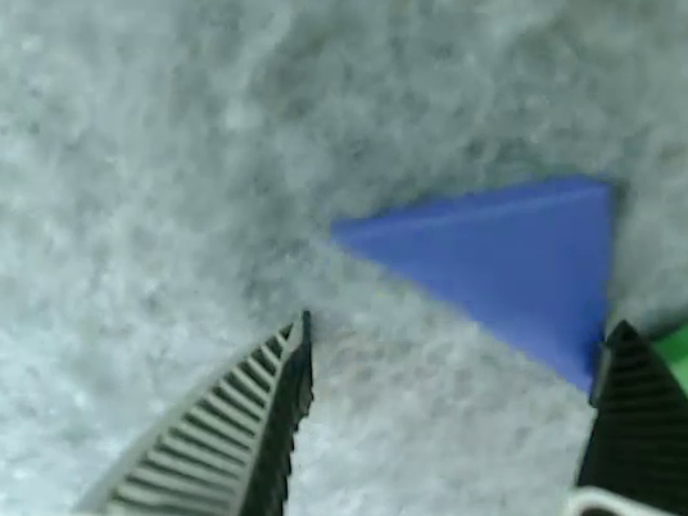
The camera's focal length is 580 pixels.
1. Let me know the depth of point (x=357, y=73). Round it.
Roughly 10 centimetres
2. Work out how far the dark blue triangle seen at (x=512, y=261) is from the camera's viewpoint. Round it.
Roughly 12 centimetres
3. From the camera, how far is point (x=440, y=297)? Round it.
Roughly 12 centimetres
